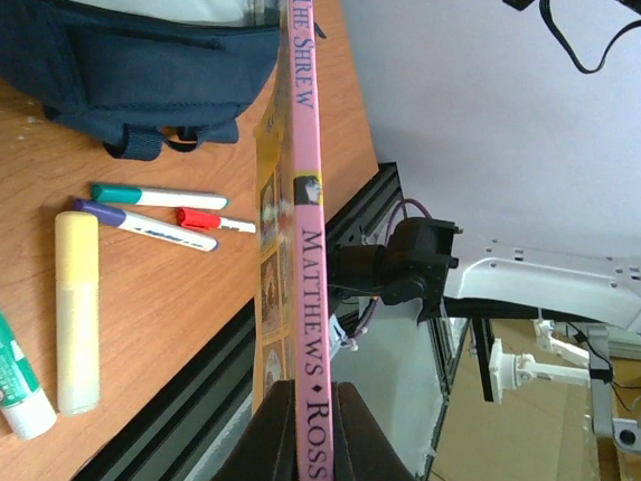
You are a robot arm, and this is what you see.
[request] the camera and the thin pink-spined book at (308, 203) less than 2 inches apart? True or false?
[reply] false
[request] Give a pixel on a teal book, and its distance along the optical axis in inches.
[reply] I'd need a view that shows the teal book, and this one doesn't.
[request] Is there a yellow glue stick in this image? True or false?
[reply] true
